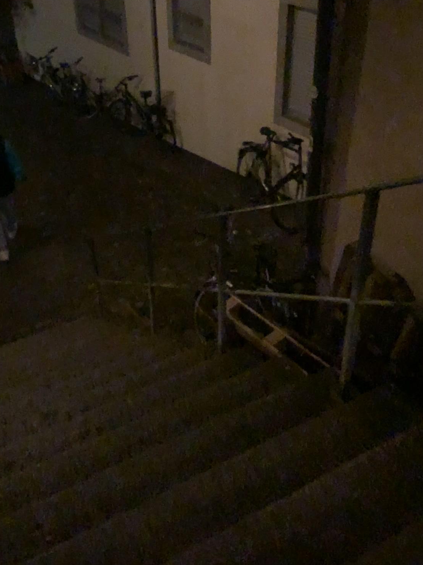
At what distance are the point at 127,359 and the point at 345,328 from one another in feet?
6.32

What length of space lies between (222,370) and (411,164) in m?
1.64

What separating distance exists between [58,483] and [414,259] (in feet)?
8.19

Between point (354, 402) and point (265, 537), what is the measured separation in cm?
80

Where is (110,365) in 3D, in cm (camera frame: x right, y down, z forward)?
(-62, 51, 381)

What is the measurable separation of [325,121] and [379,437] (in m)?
2.33

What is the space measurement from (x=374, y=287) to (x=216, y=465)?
235 cm

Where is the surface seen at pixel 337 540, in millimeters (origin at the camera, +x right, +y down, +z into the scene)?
(314, 643, 1554)

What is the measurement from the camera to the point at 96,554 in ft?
5.75

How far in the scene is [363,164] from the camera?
3.88 meters

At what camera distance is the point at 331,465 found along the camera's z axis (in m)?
1.93

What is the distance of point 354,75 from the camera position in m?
3.69

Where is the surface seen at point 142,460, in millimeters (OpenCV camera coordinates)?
(-255, 650, 2270)

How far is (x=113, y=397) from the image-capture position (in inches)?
124

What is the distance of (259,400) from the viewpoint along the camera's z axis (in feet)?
8.27

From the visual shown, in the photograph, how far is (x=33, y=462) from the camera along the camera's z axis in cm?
261

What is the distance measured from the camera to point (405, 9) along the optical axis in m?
3.24

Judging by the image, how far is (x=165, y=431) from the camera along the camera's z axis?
2.52m
